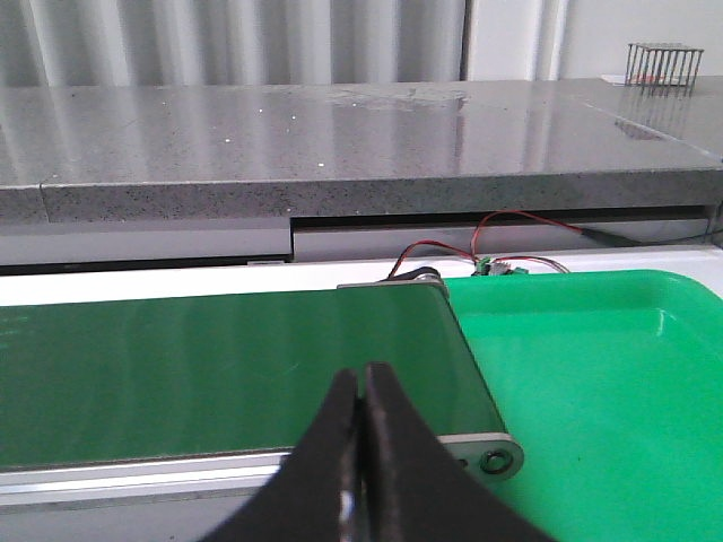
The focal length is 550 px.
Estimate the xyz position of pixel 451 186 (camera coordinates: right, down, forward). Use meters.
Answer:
(0.091, -0.069, 0.542)

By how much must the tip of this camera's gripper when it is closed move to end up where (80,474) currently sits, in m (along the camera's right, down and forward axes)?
(-0.127, 0.065, 0.134)

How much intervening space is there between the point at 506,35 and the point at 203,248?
2.567ft

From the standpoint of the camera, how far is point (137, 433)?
26.9cm

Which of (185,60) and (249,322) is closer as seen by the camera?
(249,322)

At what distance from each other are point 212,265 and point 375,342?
0.988 feet

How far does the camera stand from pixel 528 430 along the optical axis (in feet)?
1.165

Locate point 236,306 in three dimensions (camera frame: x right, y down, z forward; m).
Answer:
(-0.081, 0.033, 0.372)

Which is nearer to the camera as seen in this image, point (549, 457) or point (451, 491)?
point (451, 491)

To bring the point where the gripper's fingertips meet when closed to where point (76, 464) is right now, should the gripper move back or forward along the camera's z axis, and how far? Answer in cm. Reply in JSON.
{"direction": "forward", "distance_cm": 13.6}

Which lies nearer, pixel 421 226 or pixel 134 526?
pixel 134 526

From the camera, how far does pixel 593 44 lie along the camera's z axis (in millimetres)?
1098

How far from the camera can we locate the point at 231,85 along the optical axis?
1.060 meters

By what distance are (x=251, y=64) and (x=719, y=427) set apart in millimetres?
925

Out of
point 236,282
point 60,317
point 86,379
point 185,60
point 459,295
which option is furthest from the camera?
point 185,60

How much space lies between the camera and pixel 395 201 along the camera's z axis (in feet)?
1.788

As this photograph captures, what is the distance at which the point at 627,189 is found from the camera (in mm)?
556

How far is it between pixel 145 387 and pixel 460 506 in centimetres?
26.7

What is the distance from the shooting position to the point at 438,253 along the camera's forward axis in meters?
0.587

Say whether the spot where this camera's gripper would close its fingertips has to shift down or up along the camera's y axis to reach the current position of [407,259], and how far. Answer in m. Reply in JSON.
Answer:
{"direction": "up", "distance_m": 0.031}

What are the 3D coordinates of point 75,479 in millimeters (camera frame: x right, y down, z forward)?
(-127, 99, 251)

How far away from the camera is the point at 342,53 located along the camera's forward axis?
1.048 m

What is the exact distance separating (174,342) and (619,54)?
3.594 ft

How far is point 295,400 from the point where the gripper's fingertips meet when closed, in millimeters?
180

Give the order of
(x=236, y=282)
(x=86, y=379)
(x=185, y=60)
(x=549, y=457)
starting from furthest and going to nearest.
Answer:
(x=185, y=60), (x=236, y=282), (x=549, y=457), (x=86, y=379)

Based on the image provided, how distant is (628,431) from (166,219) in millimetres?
426

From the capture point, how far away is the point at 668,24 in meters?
1.093
